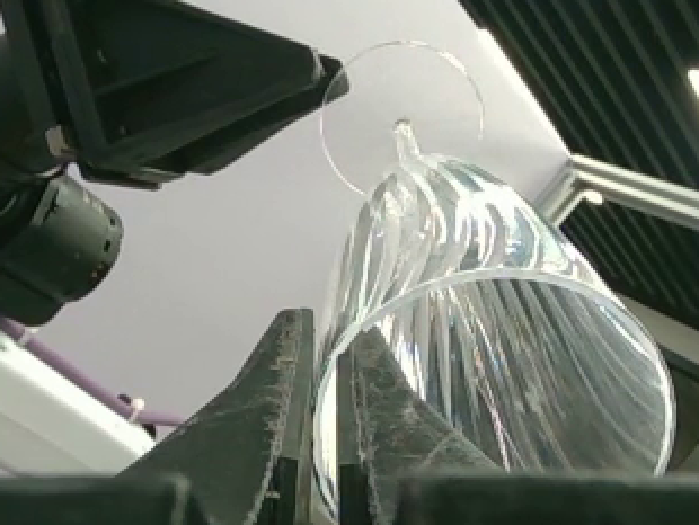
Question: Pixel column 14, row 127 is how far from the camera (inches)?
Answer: 13.3 in

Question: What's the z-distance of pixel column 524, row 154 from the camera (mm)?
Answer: 1041 mm

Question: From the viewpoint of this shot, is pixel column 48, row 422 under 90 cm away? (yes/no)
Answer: yes

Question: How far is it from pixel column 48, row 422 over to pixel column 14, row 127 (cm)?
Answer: 17.1 cm

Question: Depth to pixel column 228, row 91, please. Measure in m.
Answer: 0.305 m

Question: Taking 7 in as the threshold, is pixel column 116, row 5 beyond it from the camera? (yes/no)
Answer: yes

